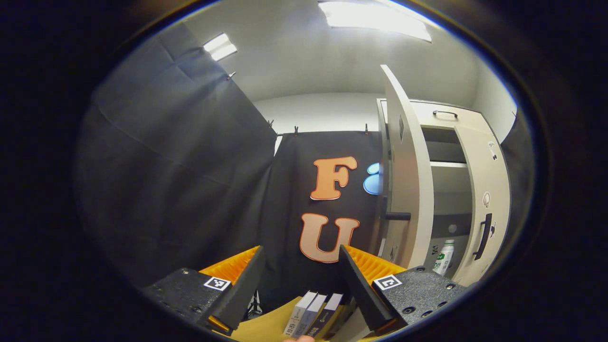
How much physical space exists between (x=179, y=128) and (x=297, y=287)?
1126 mm

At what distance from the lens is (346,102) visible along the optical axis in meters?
1.42

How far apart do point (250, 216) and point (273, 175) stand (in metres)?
0.38

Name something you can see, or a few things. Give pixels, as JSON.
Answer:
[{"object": "bottle", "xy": [445, 257]}]

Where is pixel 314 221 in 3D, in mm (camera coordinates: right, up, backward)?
(67, -304, -823)

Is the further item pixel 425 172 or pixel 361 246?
pixel 361 246

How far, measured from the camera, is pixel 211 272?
0.07 metres

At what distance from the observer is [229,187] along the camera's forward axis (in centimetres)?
69.2

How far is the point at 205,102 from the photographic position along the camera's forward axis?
49.9 cm

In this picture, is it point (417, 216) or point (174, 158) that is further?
point (174, 158)

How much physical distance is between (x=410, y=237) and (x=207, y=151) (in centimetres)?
70.6

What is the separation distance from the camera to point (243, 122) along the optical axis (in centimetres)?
81.2

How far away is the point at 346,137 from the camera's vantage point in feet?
3.29

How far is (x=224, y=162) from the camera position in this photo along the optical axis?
667 mm

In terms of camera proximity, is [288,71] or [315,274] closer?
[315,274]

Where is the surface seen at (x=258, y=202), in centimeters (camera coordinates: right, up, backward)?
(-27.4, -19.6, -88.9)

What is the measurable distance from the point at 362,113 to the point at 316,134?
586 mm

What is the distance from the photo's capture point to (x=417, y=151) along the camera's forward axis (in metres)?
0.13
